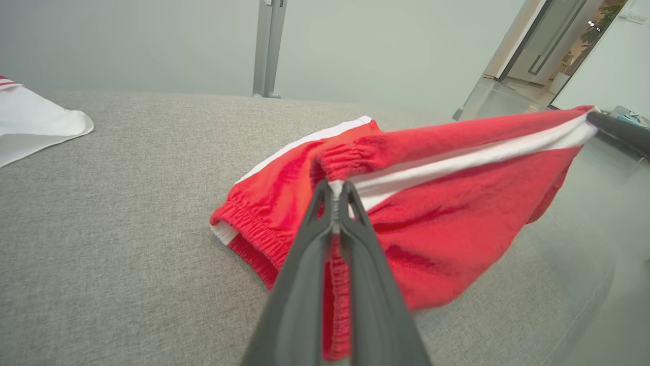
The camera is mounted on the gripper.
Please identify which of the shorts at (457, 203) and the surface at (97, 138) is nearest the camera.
I'd say the shorts at (457, 203).
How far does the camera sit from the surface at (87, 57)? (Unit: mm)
The depth is 481 millimetres.
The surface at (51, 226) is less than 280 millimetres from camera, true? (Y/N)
Y
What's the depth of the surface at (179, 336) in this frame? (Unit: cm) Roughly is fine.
Close to 13 centimetres.
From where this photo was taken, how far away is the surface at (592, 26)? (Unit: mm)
3188 millimetres, roughly.
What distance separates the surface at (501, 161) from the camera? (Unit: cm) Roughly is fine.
The surface at (501, 161) sits about 17 centimetres away.
